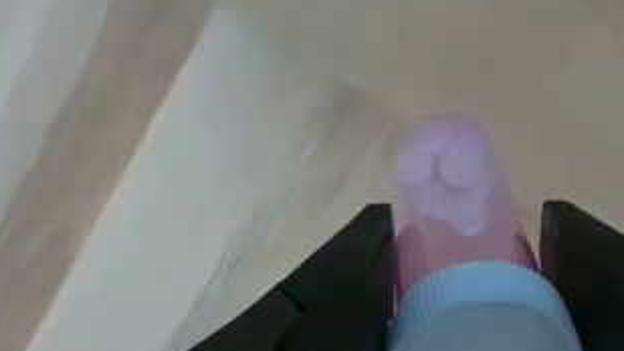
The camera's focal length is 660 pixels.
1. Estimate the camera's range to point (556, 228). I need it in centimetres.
9.2cm
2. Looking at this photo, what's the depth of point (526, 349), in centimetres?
7.8cm
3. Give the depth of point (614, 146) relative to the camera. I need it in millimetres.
163mm
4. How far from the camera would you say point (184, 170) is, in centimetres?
22.9cm
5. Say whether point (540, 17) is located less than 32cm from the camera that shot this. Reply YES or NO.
YES
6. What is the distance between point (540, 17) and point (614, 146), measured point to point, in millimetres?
41mm
